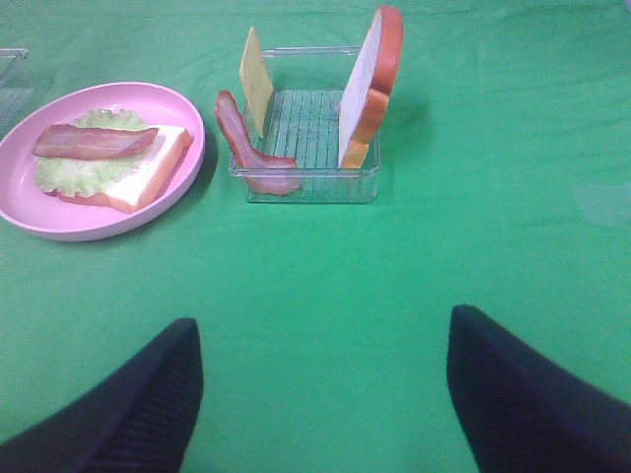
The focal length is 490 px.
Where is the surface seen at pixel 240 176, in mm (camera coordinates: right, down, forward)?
(-67, -38, 438)

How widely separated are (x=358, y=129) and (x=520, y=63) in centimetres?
26.6

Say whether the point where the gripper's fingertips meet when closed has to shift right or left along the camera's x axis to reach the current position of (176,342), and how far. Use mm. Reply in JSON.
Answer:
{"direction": "left", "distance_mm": 33}

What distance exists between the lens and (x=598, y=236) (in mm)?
419

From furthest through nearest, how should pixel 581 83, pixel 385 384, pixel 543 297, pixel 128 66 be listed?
pixel 128 66
pixel 581 83
pixel 543 297
pixel 385 384

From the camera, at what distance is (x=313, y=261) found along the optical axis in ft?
1.377

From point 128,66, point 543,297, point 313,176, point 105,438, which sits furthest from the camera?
point 128,66

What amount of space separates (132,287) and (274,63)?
0.332 metres

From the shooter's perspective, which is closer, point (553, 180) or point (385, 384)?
point (385, 384)

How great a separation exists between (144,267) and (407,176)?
255 mm

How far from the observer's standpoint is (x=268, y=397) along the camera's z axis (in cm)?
35.0

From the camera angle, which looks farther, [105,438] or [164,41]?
[164,41]

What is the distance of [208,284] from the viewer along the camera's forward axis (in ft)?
1.353

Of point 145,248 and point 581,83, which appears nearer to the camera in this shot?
point 145,248

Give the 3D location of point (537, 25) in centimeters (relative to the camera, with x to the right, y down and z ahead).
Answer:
(28.0, -24.5, 62.8)

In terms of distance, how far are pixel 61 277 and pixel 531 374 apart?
426 mm

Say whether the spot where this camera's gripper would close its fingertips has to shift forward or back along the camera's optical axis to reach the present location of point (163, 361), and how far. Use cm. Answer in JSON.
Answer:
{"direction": "back", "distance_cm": 2.2}

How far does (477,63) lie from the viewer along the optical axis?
58.4 centimetres

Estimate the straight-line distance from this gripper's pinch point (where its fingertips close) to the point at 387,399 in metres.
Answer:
0.247

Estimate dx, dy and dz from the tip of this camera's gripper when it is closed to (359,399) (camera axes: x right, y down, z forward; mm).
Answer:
(25, 87, 228)

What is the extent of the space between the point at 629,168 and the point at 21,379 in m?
0.547

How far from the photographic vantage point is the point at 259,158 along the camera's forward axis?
0.471m

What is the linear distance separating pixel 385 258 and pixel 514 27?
1.299 feet

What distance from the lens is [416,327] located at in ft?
1.231

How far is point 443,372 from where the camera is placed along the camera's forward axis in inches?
13.86

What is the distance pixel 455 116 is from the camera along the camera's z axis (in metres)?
0.527

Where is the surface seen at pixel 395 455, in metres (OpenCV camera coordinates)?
(0.052, 0.153, 0.320)
